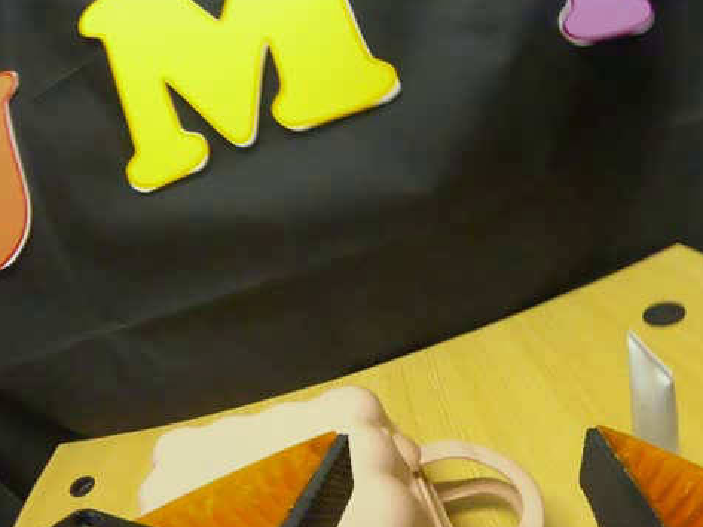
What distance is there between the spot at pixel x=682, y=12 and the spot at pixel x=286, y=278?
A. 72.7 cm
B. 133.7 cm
A
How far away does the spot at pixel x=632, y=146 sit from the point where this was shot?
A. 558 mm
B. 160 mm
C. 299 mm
A
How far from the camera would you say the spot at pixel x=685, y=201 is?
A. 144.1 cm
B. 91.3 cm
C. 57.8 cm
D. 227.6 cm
C
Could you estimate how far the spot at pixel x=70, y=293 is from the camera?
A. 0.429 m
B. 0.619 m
B
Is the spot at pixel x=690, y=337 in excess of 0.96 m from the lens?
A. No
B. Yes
A
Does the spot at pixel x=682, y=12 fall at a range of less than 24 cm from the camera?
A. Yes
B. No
B
